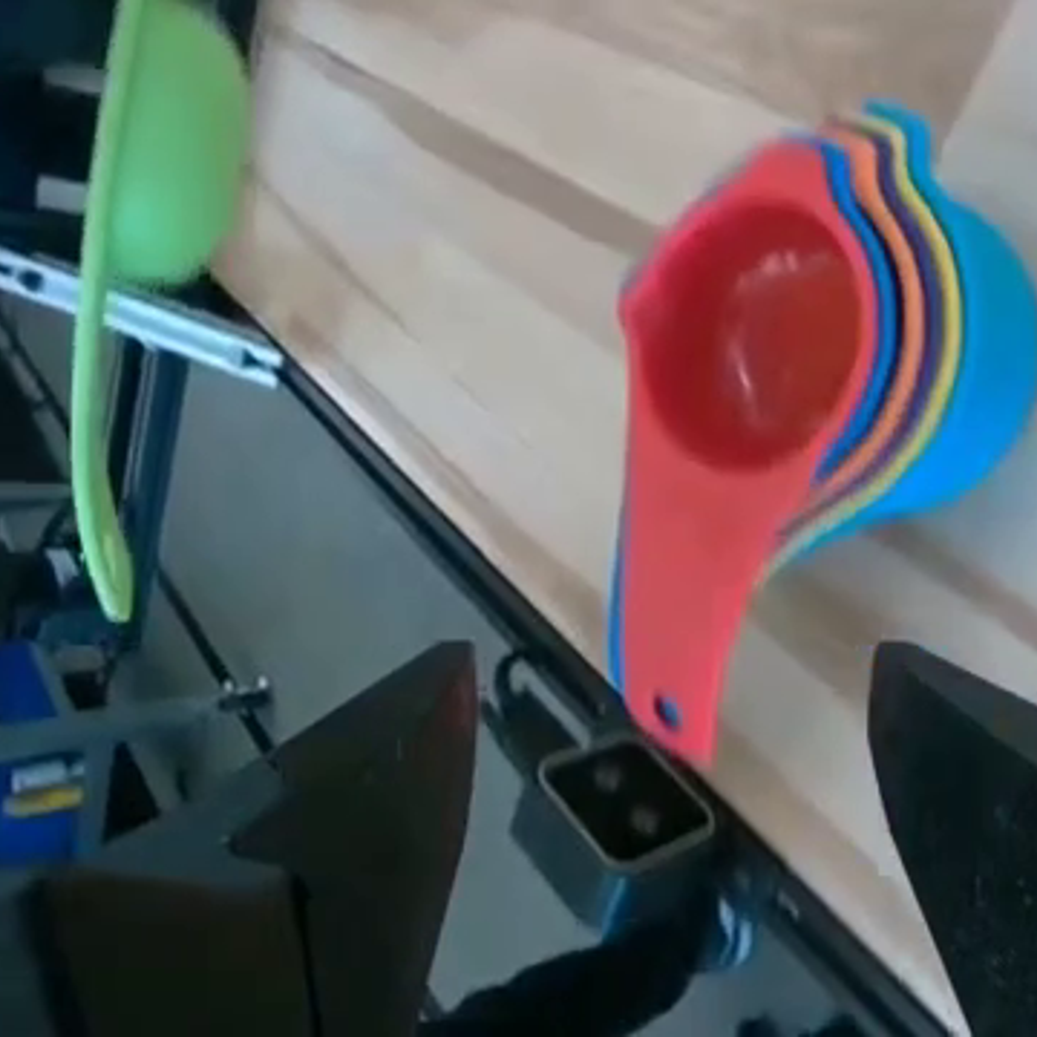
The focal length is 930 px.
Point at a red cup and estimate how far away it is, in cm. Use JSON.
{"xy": [747, 329], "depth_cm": 20.7}
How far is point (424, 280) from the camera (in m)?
0.39
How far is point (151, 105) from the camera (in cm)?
15.9
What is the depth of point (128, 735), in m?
2.34
